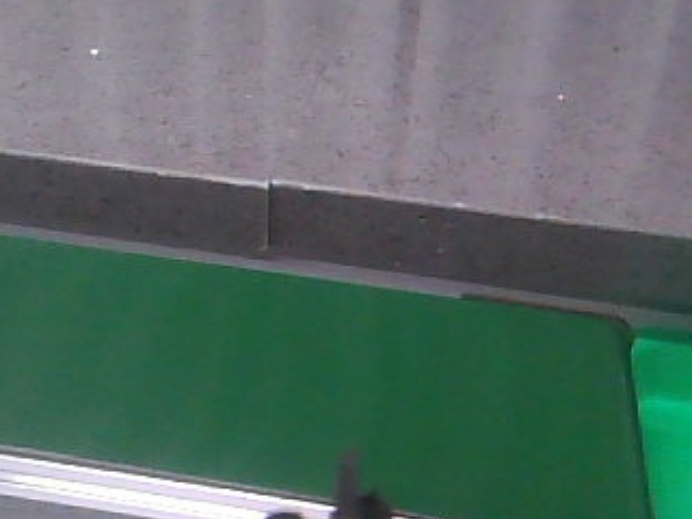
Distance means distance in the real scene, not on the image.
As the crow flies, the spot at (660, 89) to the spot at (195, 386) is 40.1 cm.
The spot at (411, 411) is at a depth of 43.0 cm.
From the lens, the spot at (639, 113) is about 65.7 cm away.
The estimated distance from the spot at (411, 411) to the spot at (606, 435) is 7.7 cm.
